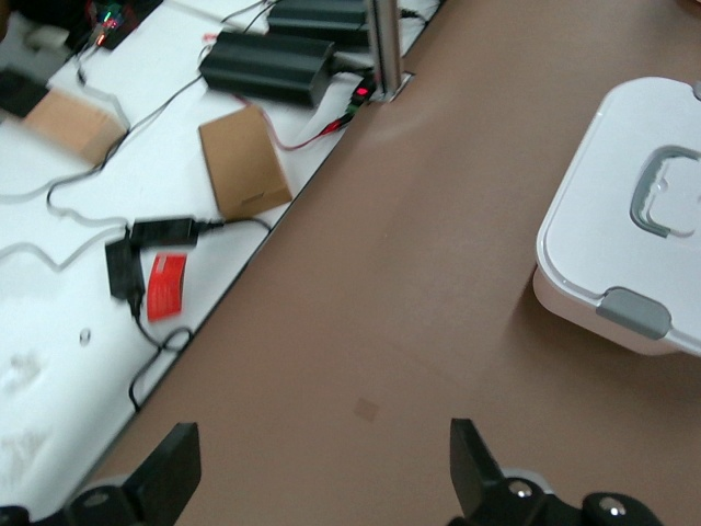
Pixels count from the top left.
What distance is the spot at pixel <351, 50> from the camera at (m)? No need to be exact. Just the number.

0.85

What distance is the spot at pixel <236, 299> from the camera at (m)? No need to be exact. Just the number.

0.67

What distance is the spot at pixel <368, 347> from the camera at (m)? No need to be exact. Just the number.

0.62

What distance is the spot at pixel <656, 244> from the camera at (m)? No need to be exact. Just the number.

0.46

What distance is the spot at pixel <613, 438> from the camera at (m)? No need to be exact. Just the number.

0.52

